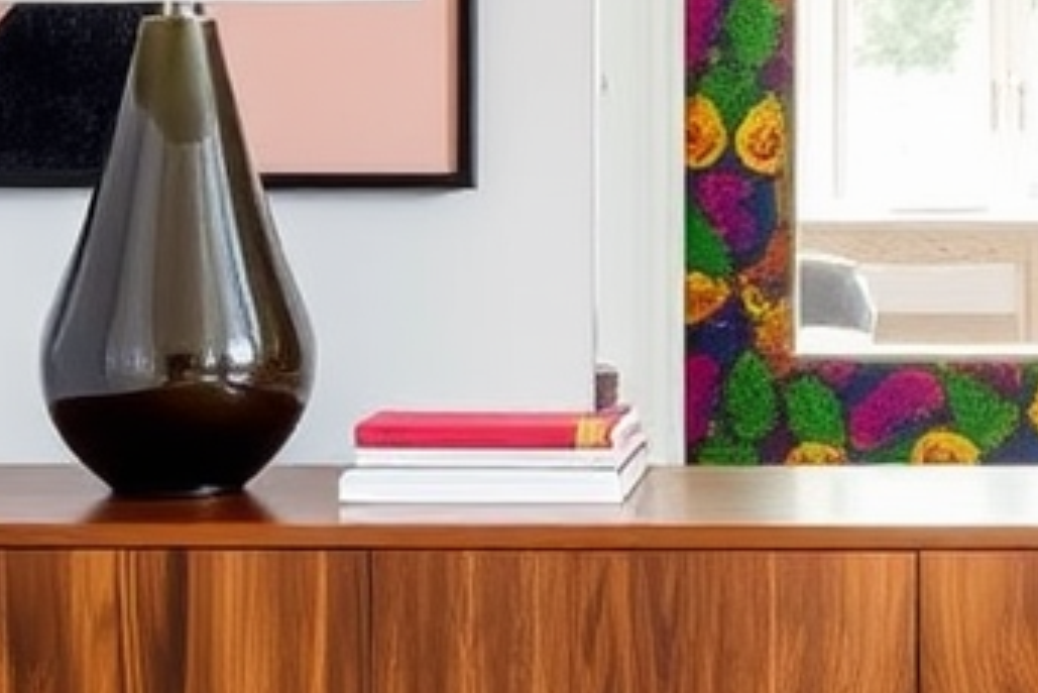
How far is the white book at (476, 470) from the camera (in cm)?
344.3
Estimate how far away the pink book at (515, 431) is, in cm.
346.5
